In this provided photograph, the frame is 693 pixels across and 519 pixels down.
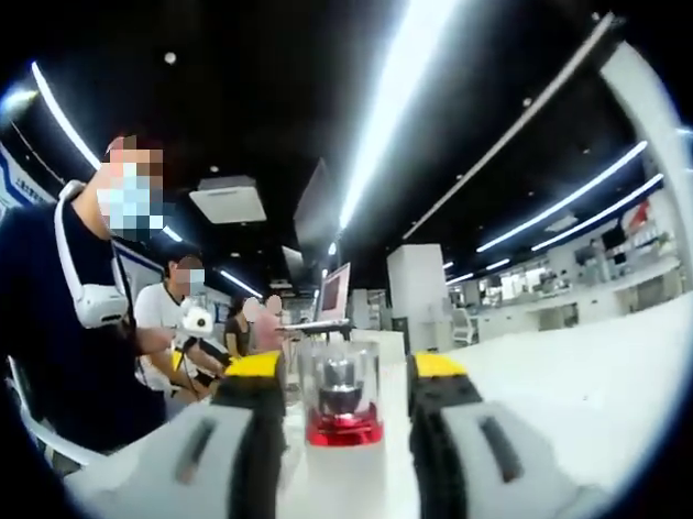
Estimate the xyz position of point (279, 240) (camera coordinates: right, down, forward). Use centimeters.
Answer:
(-133.1, -38.4, 449.7)

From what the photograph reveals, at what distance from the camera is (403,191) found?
133.87 inches

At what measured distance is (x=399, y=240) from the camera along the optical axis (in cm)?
507.0

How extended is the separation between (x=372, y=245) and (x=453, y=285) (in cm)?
239.1

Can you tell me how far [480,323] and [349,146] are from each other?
2844mm

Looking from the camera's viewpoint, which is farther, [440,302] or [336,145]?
[440,302]

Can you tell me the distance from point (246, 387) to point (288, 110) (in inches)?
94.56

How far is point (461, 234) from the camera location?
16.219ft

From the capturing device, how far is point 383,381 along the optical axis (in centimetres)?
57.3

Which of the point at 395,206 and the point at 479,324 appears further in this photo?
the point at 395,206

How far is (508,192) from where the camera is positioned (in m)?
3.281

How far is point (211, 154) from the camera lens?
7.131 ft

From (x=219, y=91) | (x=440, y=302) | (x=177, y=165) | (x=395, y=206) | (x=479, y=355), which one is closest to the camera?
(x=479, y=355)

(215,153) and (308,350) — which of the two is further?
(215,153)

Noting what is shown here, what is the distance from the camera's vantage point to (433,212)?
157.44 inches

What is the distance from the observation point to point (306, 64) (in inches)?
55.65

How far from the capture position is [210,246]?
4.422 metres

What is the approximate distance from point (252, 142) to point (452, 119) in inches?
87.54

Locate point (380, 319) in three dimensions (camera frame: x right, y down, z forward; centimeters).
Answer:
(83.7, 149.6, 560.8)

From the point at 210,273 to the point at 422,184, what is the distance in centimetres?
535.7

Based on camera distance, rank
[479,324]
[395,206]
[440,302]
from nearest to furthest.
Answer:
[479,324] < [395,206] < [440,302]

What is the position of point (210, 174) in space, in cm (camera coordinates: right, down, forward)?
(-175.4, -109.7, 247.6)

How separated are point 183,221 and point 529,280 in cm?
700.4
